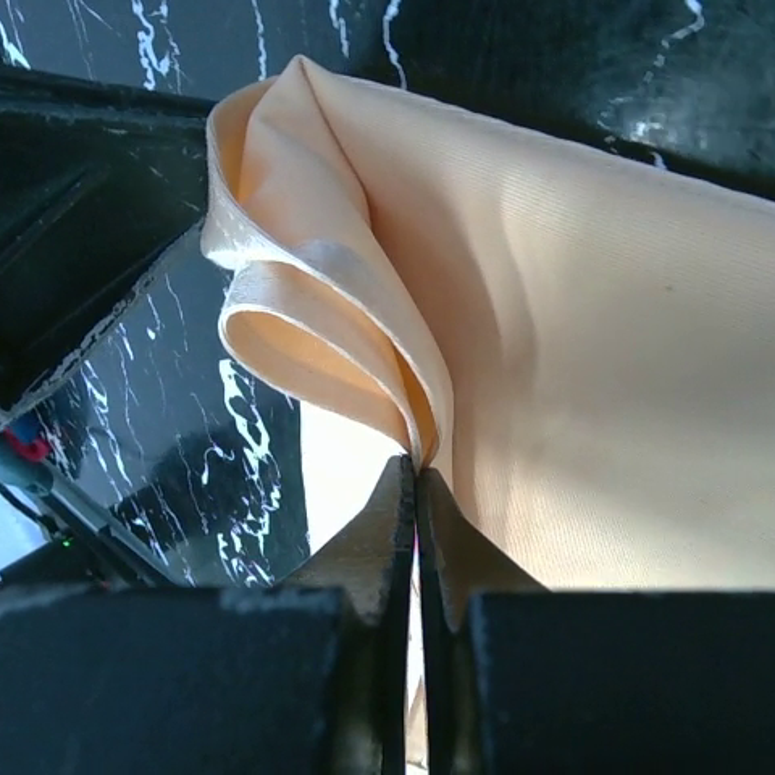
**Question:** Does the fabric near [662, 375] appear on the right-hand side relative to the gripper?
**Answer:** yes

